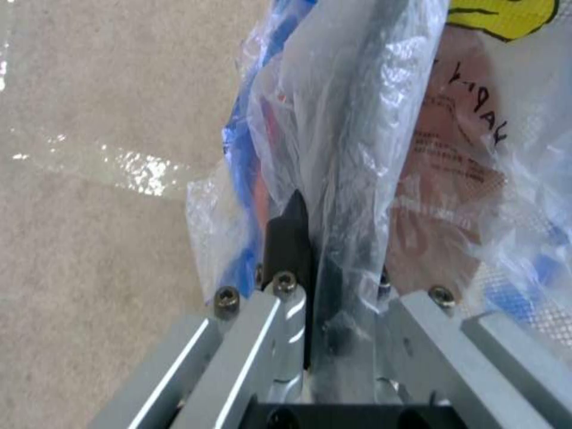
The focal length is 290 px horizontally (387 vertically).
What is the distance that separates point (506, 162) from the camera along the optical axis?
20.1 centimetres

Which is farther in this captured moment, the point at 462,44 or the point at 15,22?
the point at 15,22

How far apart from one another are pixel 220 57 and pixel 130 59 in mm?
128

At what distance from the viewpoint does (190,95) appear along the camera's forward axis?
1.438 feet

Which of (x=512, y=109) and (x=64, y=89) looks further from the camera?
(x=64, y=89)

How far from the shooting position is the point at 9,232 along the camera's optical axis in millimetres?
382

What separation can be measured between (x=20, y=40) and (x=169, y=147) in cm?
20.9

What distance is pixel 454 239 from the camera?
0.207 m

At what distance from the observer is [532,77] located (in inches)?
6.94

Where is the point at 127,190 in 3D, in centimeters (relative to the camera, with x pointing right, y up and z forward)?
(-23.1, 2.4, 41.7)

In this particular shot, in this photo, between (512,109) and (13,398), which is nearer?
(512,109)

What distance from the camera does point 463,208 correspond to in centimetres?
20.9

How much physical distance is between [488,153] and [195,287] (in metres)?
0.393

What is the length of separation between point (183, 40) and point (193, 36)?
0.016 metres

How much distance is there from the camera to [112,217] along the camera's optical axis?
413 mm

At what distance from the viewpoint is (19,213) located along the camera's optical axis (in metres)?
0.384

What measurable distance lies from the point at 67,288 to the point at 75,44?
0.254 m

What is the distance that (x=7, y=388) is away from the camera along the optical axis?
386mm

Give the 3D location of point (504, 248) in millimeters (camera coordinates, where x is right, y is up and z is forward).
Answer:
(151, -18, 199)

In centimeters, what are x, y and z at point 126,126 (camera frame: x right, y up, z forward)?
(-23.1, 9.3, 41.5)

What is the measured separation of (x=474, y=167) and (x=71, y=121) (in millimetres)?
479
